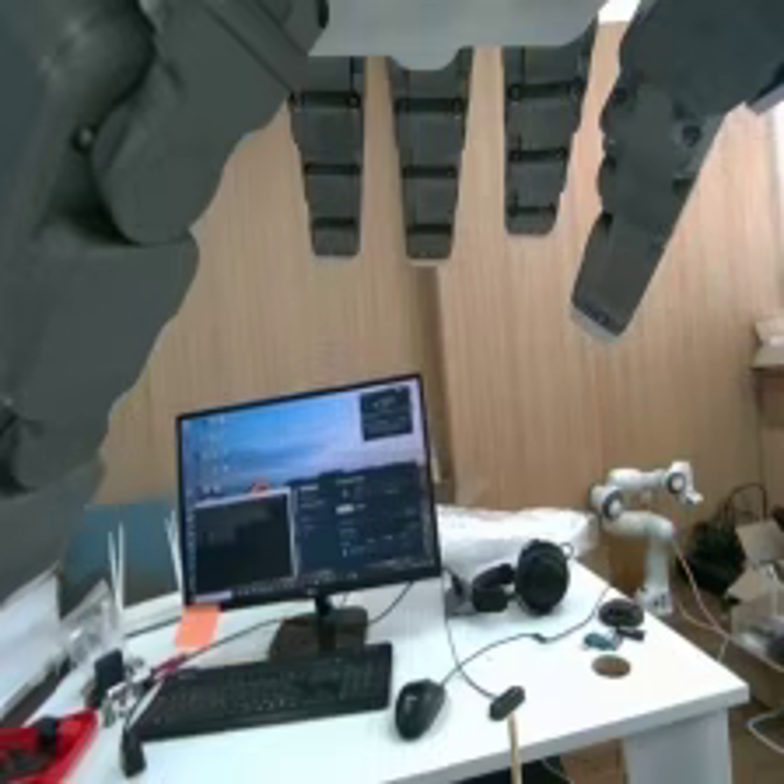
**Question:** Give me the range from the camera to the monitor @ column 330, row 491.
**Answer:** Approximately 100.9 centimeters

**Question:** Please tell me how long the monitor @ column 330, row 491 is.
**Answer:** Approximately 53.5 centimeters

